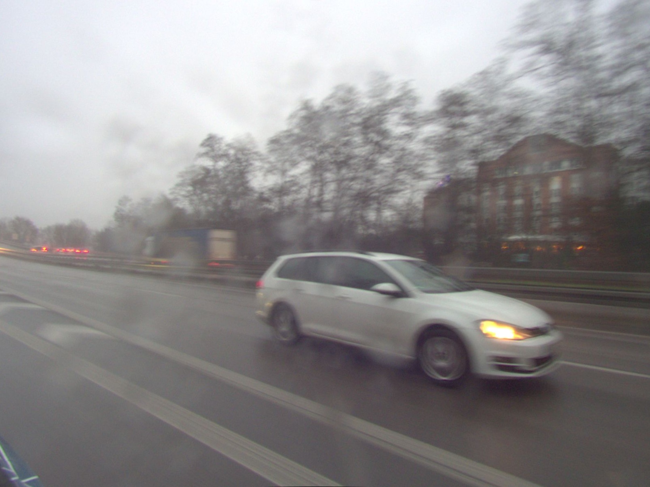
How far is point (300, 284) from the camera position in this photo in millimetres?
5956

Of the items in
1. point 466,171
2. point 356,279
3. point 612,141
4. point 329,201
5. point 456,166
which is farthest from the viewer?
point 329,201

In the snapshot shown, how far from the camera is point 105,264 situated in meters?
31.3

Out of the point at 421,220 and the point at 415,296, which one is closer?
the point at 415,296

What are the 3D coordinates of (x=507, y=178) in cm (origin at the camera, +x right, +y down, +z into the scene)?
(1304, -454, 2919)

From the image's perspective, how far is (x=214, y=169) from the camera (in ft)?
198

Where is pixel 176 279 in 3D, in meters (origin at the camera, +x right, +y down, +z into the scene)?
(-8.35, 1.94, 22.69)

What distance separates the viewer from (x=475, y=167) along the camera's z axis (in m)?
36.0

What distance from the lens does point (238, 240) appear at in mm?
39798

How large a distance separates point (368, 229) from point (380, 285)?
3002 cm

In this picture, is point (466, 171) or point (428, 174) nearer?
point (428, 174)

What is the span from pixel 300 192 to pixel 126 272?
26559 mm

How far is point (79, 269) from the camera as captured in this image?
34790 millimetres

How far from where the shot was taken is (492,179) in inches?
1161

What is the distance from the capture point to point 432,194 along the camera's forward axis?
3272 cm

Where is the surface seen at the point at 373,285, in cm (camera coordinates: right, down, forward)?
(72, 60, 605)

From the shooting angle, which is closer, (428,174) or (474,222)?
(428,174)

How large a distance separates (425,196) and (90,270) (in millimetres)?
29097

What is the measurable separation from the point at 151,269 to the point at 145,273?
219cm

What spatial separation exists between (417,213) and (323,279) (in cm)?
3491

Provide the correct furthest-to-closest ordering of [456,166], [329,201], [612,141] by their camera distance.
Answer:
1. [329,201]
2. [456,166]
3. [612,141]

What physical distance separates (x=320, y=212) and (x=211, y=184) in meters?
21.9

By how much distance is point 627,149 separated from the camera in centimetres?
2735
